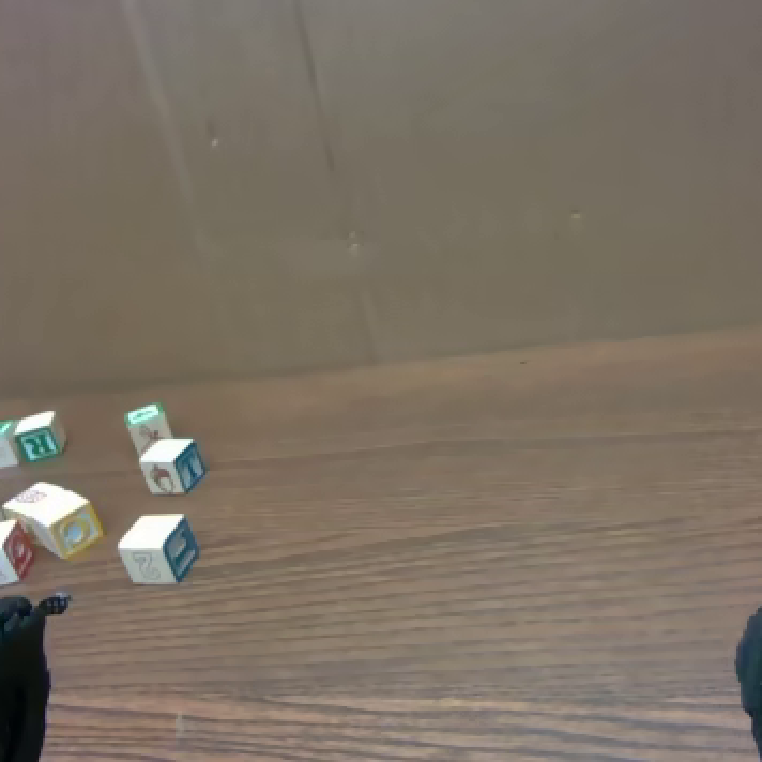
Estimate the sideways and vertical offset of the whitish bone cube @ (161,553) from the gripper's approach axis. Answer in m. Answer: Left by 0.145 metres, down by 0.185 metres
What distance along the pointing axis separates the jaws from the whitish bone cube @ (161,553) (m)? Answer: Approx. 0.251 metres
